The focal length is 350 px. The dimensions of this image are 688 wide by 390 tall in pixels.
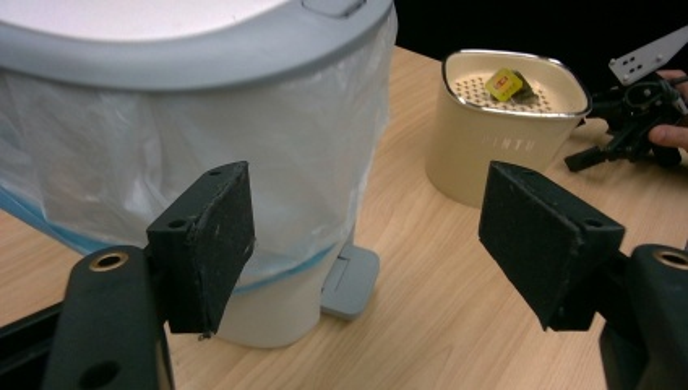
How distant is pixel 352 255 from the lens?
0.33 metres

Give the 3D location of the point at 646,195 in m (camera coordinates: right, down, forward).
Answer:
(0.379, 0.001, 0.437)

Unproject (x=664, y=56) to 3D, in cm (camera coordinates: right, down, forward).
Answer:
(36.2, -15.7, 39.6)

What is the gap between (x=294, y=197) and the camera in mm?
165

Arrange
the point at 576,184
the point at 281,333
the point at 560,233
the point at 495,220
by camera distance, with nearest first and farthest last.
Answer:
the point at 560,233
the point at 495,220
the point at 281,333
the point at 576,184

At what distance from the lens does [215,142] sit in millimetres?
135

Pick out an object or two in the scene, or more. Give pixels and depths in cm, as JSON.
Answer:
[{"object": "grey foot pedal", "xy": [352, 281], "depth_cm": 30.7}, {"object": "liner-covered bin wall", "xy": [304, 161], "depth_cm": 15.5}]

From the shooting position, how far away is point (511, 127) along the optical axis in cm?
33.1

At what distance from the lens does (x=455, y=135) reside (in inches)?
14.55

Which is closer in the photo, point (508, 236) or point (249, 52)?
point (508, 236)

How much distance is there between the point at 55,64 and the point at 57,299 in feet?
0.98

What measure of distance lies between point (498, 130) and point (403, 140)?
0.18 m

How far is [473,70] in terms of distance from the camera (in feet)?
1.40

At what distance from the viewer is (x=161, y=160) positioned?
0.14 metres

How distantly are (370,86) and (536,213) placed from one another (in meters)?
0.12

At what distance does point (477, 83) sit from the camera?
41.7 centimetres

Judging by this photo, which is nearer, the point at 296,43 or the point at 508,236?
the point at 508,236
